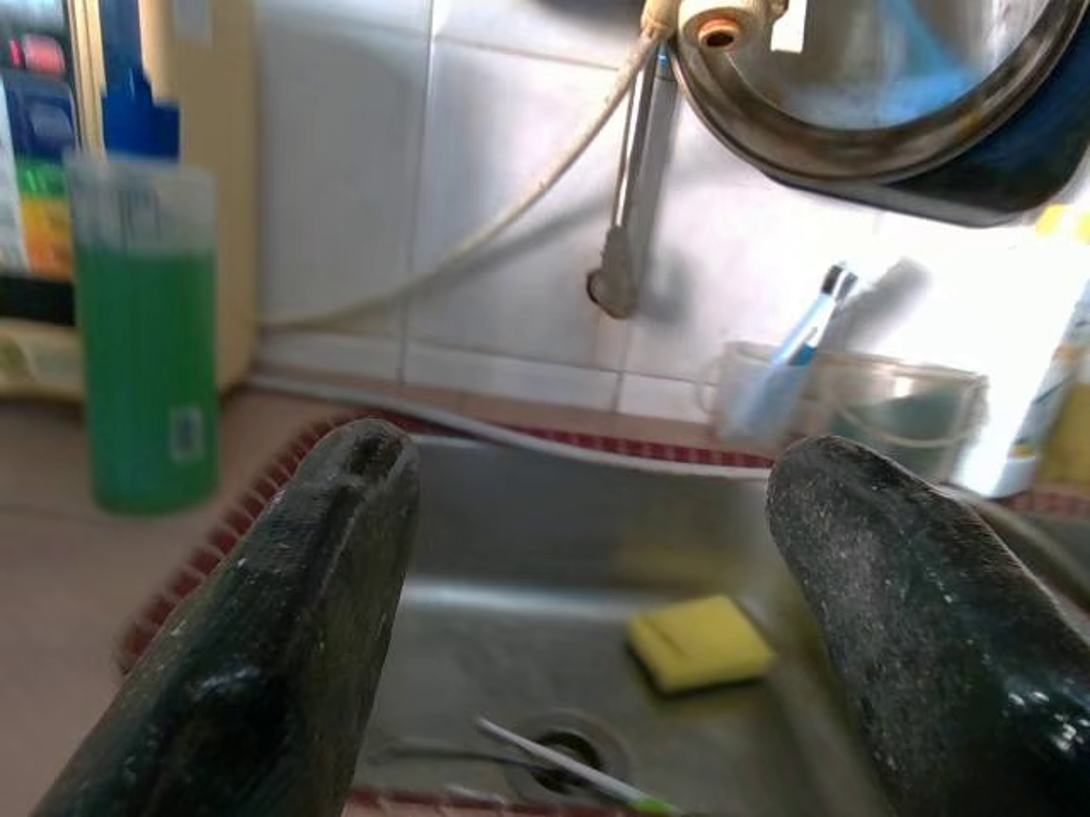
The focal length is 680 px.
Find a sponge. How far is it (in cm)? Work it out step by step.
Position in the image: (699, 642)
Edge pixels: (690, 599), (708, 689)
Size in pixels = √((708 - 690)² + (689 - 599)²) = 92 px
True size ≈ 7.2 cm
Distance from the camera = focal length · true size / size in pixels = 680 · 7.2 / 92 = 53.2 cm
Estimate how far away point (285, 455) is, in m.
0.430
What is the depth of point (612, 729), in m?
0.476
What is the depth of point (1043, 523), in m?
0.564
